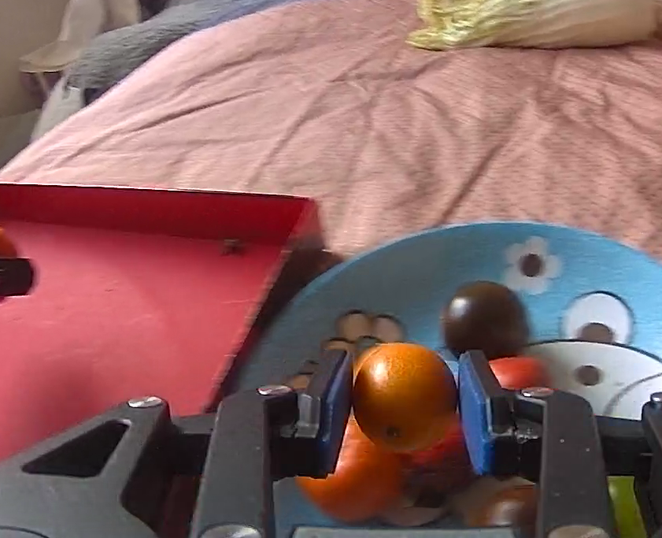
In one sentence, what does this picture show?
A gripper is holding a small orange fruit above a blue patterned plate of round produce, next to a red tray on a pink cloth.
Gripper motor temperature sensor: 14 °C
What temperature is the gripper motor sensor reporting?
The gripper motor temperature sensor reports 14 °C.
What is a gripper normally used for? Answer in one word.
Grasping
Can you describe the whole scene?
A dark gripper with blue pads holds a small orange fruit over a blue plate decorated with flowers and a cartoon face. The plate holds other small round items in red, orange and dark brown, and a red tray sits to its left. Behind them is a wrinkled pink cloth with a pale leafy vegetable lying on it.
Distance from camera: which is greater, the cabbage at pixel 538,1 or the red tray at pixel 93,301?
The more distant is the cabbage.
